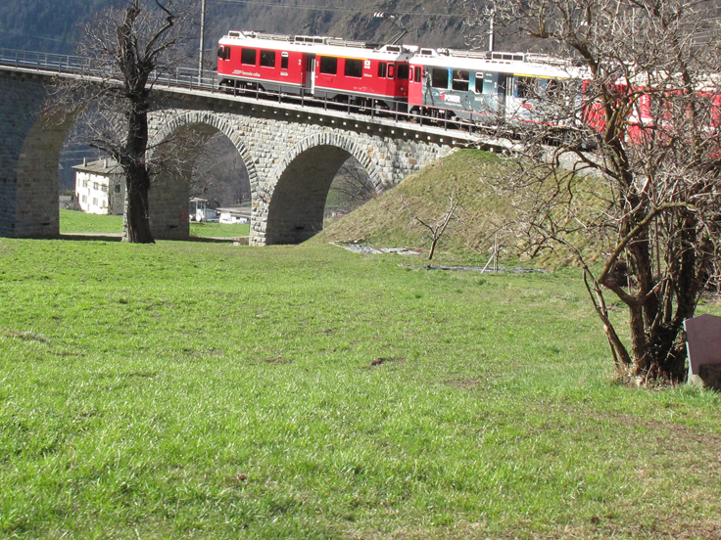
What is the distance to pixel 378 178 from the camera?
105ft

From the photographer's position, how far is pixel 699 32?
16.4 m

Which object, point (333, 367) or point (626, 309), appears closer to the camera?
point (333, 367)

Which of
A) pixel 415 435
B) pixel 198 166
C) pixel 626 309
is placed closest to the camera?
pixel 415 435

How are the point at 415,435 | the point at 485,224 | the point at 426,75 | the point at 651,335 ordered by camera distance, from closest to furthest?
the point at 415,435, the point at 651,335, the point at 485,224, the point at 426,75

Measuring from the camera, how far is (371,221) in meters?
29.7

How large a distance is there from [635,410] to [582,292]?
10525 mm

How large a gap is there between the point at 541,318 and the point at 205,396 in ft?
29.8

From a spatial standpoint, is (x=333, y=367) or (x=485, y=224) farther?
(x=485, y=224)

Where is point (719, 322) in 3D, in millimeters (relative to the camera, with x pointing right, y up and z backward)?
(3921, -549, -11315)

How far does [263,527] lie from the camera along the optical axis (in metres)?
6.52

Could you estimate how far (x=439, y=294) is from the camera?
19.4 metres

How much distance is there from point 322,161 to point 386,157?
3917 millimetres

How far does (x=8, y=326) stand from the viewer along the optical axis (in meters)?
13.6

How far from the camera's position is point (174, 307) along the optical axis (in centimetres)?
1637

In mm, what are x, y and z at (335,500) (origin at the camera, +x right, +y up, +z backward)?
(-197, -1635, -7089)

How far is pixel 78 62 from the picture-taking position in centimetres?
4271

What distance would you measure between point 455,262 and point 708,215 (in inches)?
591

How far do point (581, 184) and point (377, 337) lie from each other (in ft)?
24.5

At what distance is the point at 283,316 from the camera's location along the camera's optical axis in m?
16.0

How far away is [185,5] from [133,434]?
26.9 meters

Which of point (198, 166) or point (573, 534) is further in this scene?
point (198, 166)

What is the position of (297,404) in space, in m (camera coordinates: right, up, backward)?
(-0.63, -1.28, -9.45)
